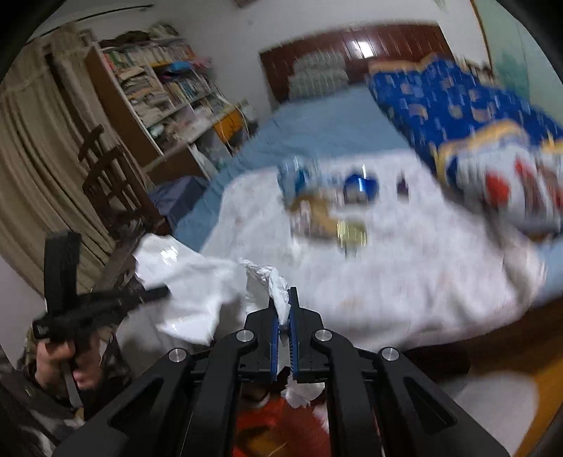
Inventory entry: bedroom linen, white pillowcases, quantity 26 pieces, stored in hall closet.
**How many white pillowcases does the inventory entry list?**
The entry lists 26 pieces.

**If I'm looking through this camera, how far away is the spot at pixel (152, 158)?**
That's 127.6 centimeters.

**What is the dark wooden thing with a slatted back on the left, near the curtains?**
A wooden chair.

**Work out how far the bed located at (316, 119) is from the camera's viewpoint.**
Approximately 101.3 centimeters.

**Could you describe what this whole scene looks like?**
This is a bedroom with a large bed that has a pale sheet spread over it and a few small items lying on top. Patterned bedding is heaped on the right, while a wooden chair, a full set of shelves and curtains are on the left. Black gripper parts show at the bottom and left, along with a person's hand and some crumpled white material.

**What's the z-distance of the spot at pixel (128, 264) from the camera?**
The depth is 86.6 centimeters.

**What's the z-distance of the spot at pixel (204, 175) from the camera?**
It's 132.3 centimeters away.

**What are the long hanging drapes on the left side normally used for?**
Curtains are normally used to cover a window and block light or give privacy.

